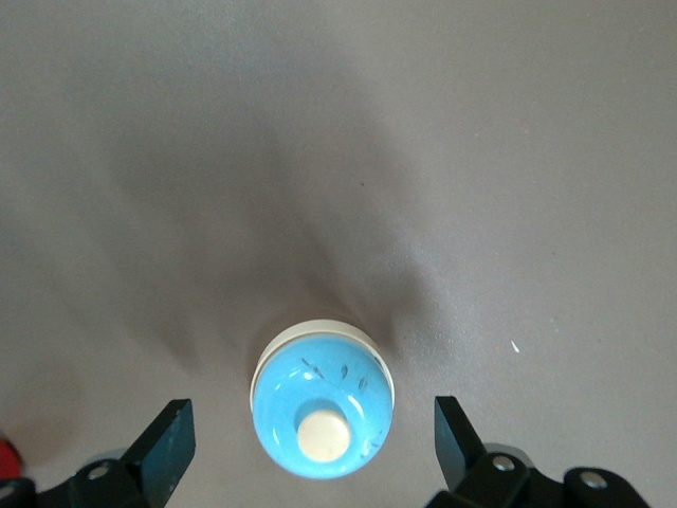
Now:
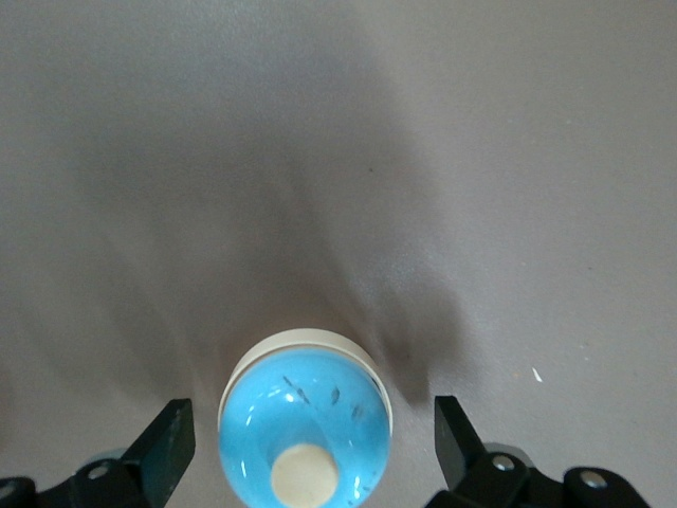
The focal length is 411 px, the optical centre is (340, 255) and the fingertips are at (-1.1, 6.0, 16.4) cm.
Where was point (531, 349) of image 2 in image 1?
[509, 325]
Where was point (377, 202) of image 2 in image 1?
[368, 210]
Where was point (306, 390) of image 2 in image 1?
[320, 369]
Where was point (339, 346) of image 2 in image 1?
[345, 332]
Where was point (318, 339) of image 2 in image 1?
[328, 327]
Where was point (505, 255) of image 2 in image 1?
[480, 247]
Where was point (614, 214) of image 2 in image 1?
[571, 206]
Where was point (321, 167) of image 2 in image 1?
[319, 183]
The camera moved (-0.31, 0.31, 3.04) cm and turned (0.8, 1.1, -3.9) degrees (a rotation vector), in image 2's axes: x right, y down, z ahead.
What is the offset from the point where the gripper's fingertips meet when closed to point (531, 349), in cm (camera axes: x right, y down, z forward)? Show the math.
In image 1: (509, 325)
Lens distortion: small
Corrected for the turn = (509, 325) rotated by (-0.8, -1.1, 3.9) degrees = (495, 341)
Shift in x = 495 - 531 = -36 px
Pixels from centre = 495 - 340 = 155 px
Depth = (focal length × move right - pixels from centre × move ahead) / shift = (411 × (-0.31) - 155 × 3.04) / (-36) = (-127.41 - 471.2) / (-36) = -598.61 / (-36) = 16.6 cm
Right of the camera = (x - centre x) × depth / focal length = (531 - 340) × 16.6 / 411 = 7.7 cm
Down from the camera = (y - centre y) × depth / focal length = (349 - 255) × 16.6 / 411 = 3.8 cm
From the fingertips = (right, down, depth) - fingertips = (7.7, 3.8, 16.6) - (-1.1, 6.0, 16.4) = (8.8, -2.2, 0.2) cm
Would the fingertips close on that exact spot? no
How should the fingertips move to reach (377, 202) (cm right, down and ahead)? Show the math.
In image 1: (368, 210)
Lens distortion: small, but the shift is too small to rely on once the turn is undone
Depth by eye ≈ 15.2 cm
Right of the camera = (x - centre x) × depth / focal length = (377 - 340) × 15.2 / 411 = 1.4 cm
Down from the camera = (y - centre y) × depth / focal length = (202 - 255) × 15.2 / 411 = -2.0 cm
From the fingertips = (right, down, depth) - fingertips = (1.4, -2.0, 15.2) - (-1.1, 6.0, 16.4) = (2.5, -8.0, -1.2) cm
Would the fingertips close on that exact spot? no
